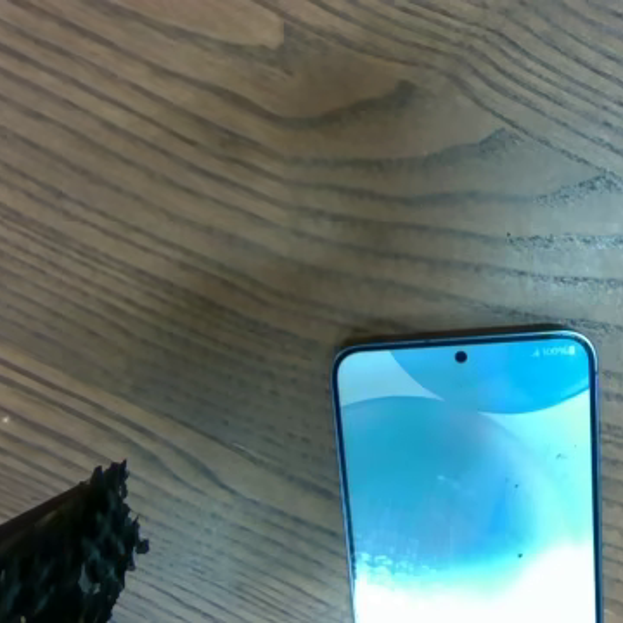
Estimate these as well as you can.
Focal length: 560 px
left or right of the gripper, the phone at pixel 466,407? Right
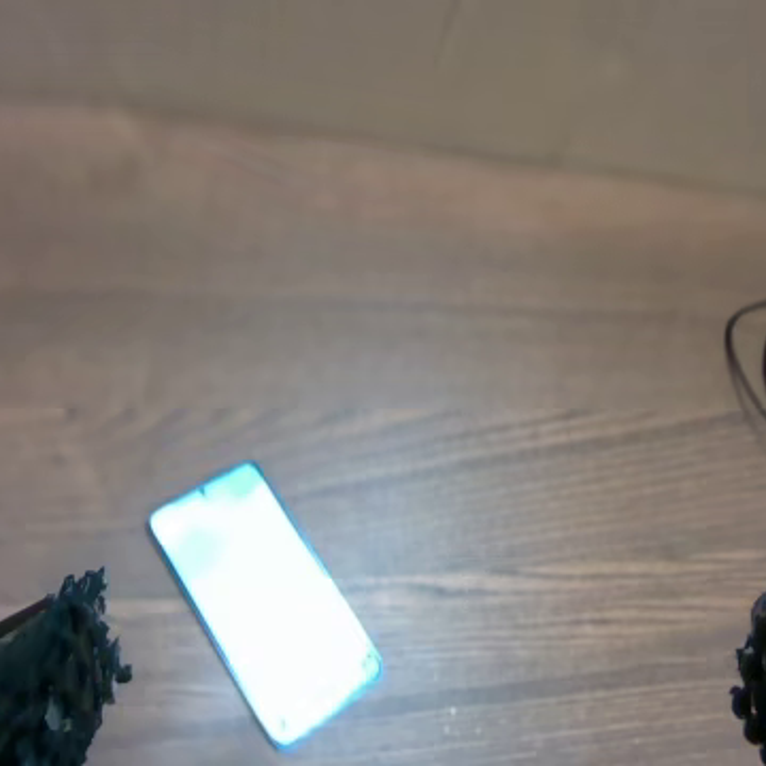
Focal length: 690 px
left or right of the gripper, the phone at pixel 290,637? Left
